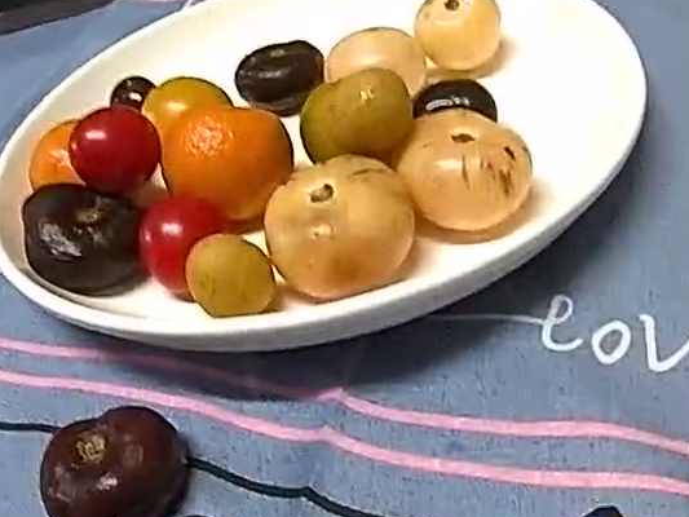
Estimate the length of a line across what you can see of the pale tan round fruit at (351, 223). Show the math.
Real span ≈ 4.4 cm
Edge pixels: (268, 249), (413, 205)
Apparent span = sqrt((413 - 268)^2 + (249 - 205)^2) = 152 px
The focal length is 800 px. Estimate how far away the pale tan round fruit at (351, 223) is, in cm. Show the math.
Depth = focal length * real span / apparent span = 800 * 4.4 / 152 = 23.2 cm
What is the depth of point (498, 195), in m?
0.228
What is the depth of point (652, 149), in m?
0.255
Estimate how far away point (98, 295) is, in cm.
26.9
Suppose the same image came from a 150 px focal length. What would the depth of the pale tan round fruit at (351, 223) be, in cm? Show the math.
Depth = focal length * real span / apparent span = 150 * 4.4 / 152 = 4.3 cm
